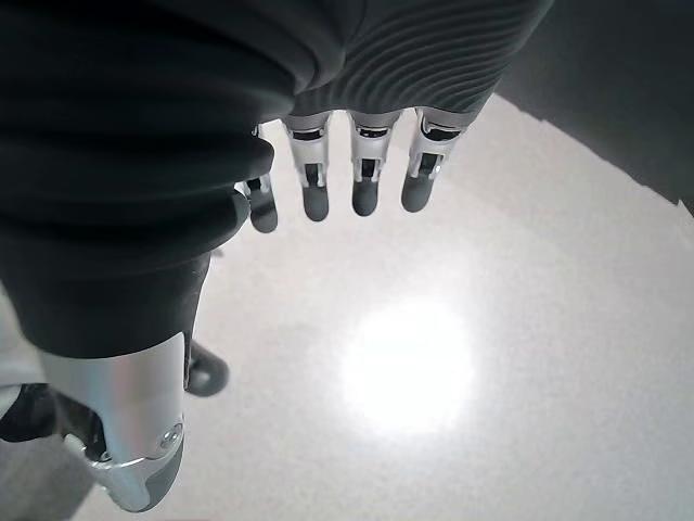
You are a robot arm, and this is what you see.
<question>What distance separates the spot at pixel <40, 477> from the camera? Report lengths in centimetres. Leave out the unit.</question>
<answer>45.2</answer>
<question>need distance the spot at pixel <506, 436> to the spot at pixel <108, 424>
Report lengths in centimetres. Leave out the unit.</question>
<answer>60.2</answer>
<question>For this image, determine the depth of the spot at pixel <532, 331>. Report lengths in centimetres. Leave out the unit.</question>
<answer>54.5</answer>
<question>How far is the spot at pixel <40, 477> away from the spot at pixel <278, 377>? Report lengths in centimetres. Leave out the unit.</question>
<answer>34.4</answer>
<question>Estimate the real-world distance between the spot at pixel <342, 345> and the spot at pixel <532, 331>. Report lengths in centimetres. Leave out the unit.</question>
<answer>31.2</answer>
